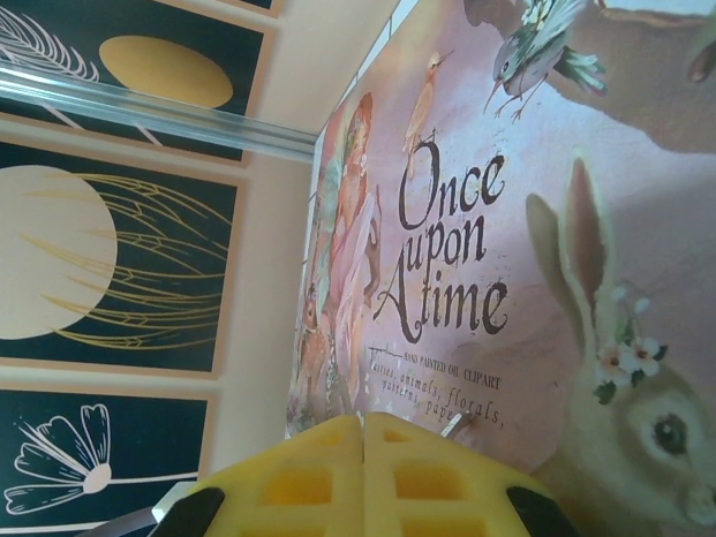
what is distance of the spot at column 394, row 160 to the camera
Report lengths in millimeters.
roughly 165 millimeters
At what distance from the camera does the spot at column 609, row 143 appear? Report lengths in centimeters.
roughly 7.9 centimeters
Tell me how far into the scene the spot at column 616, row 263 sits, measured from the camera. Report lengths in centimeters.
roughly 7.4 centimeters
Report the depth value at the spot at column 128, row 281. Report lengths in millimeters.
roughly 686 millimeters
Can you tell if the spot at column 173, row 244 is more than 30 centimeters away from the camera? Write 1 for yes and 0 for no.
1
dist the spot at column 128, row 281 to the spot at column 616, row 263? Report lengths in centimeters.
roughly 72.6 centimeters
